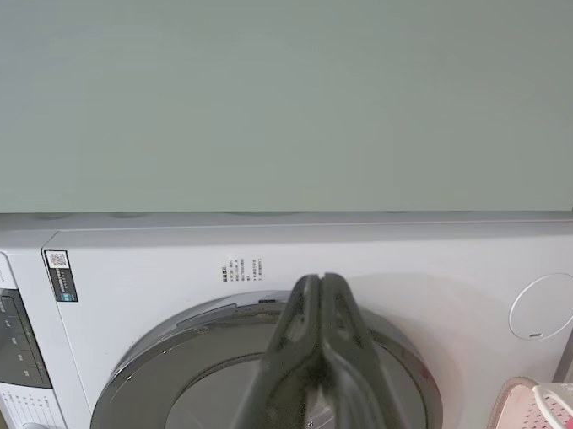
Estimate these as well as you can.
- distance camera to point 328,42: 17.2 inches
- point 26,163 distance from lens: 18.1 inches
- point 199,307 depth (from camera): 20.3 inches
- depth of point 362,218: 20.4 inches
